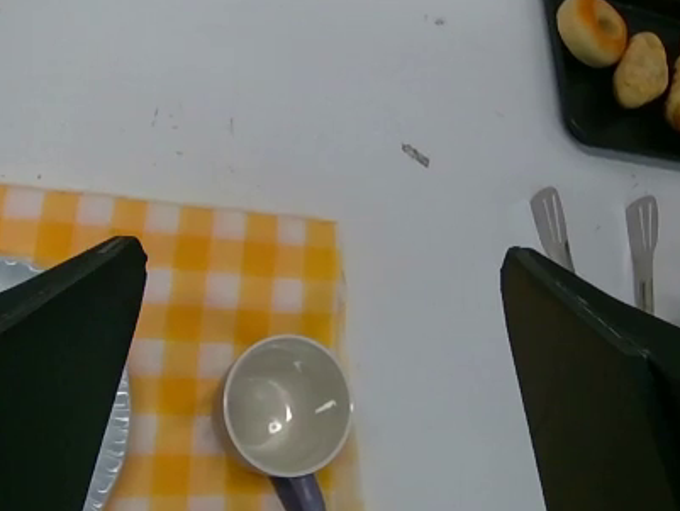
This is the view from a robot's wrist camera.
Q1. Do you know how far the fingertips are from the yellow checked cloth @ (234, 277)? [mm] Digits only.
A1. 371

